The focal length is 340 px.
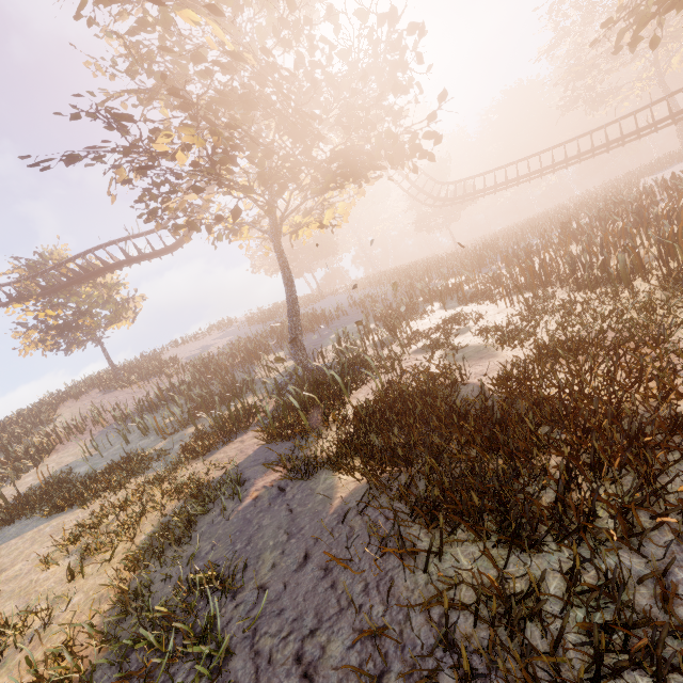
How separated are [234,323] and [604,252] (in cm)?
4323

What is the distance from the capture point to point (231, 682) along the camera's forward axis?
10.4ft

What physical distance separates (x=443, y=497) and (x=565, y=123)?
87.6m

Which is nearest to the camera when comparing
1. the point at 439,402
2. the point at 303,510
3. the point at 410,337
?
the point at 303,510

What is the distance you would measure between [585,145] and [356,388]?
75296mm

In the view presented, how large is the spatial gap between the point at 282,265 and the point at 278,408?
17.7 feet

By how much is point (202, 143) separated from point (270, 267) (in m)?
48.2

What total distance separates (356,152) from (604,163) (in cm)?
6986

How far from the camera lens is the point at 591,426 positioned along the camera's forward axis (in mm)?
4105

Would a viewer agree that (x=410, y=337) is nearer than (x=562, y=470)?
No

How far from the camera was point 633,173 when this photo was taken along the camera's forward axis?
37344 mm

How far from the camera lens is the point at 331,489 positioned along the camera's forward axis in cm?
564

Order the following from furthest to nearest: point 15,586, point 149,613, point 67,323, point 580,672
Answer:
point 67,323 → point 15,586 → point 149,613 → point 580,672

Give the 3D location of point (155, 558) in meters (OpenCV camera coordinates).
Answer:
(-2.89, 3.37, 5.29)

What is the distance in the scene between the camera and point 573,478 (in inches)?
147

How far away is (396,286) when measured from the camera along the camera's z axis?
1240 cm

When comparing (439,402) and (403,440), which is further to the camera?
(439,402)

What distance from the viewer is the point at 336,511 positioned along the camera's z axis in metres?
5.01

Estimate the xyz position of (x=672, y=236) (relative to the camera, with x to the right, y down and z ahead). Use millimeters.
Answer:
(10279, -3261, 10594)

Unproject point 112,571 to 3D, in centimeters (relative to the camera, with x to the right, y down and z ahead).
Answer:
(-400, 402, 596)

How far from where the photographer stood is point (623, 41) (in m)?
32.8

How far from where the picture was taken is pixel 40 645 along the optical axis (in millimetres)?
4852
